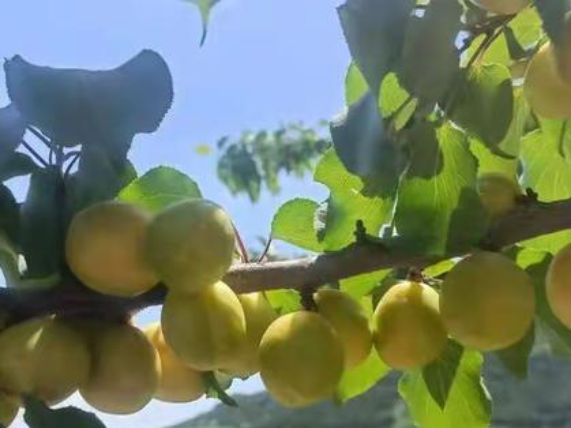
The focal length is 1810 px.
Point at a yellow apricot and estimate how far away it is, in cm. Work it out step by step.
Location: (488, 301)
Edge pixels: (480, 252), (495, 349)
Apparent size = √((495 − 480)² + (349 − 252)²) = 98 px
Real size ≈ 4.1 cm
Depth = focal length × real size ÷ apparent size = 1810 × 4.1 ÷ 98 = 75.7 cm
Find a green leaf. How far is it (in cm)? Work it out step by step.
Location: (91, 100)
Edge pixels: (11, 100), (172, 100)
Apparent size = 172 − 11 = 161 px
Real size ≈ 6.7 cm
Depth = focal length × real size ÷ apparent size = 1810 × 6.7 ÷ 161 = 75.3 cm
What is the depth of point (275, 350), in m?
0.76
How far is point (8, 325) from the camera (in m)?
0.75
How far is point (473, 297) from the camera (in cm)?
74.9
